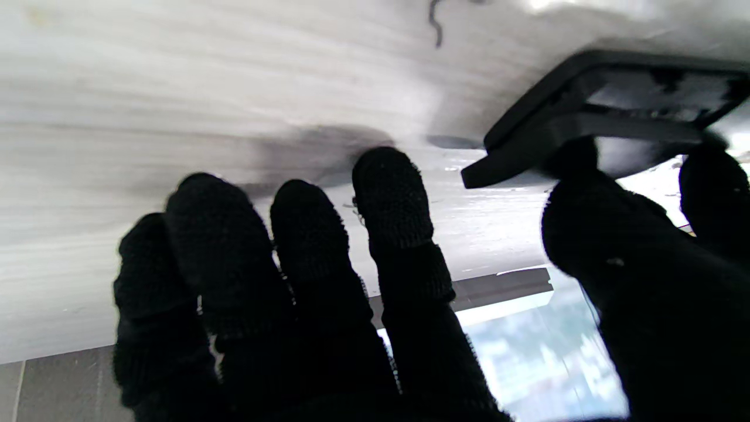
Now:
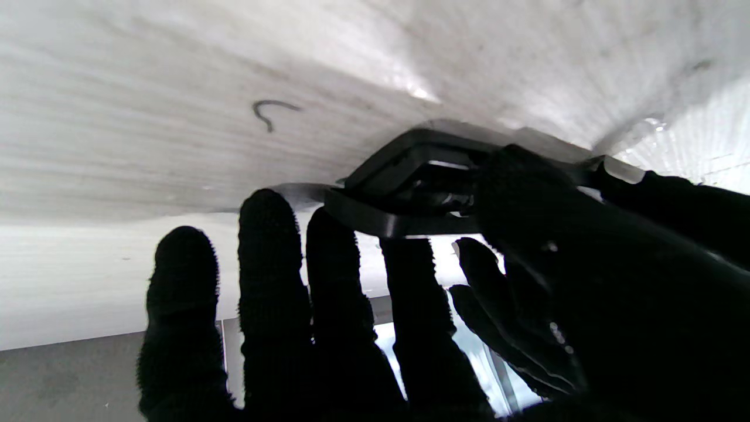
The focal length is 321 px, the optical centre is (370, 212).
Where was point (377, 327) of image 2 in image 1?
[476, 311]
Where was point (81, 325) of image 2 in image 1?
hidden
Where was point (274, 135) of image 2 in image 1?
[440, 52]
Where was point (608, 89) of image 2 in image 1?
out of view
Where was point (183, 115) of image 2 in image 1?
[349, 32]
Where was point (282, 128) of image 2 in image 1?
[452, 39]
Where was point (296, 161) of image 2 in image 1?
[453, 93]
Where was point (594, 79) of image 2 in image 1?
out of view
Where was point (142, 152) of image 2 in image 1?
[296, 97]
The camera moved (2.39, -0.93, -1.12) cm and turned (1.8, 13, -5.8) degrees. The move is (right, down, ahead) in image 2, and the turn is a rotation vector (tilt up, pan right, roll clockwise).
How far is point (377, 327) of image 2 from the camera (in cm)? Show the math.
Same point in image 1: (476, 311)
Lens distortion: small
Without the rotation = (476, 311) rotated by (-1.8, -13, 5.8) degrees = (390, 324)
Parallax in x = 390 - 377 = 13 px
Pixels from centre = 390 - 370 = 20 px
Depth = (focal length * move right - pixels from centre * move ahead) / parallax = (321 * 2.39 - 20 * (-1.12)) / 13 = (767.19 - (-22.4)) / 13 = 789.59 / 13 = 60.7 cm
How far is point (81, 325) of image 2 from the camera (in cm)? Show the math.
Same point in image 1: hidden, so can't triangulate
Depth by eye: about 24.6 cm
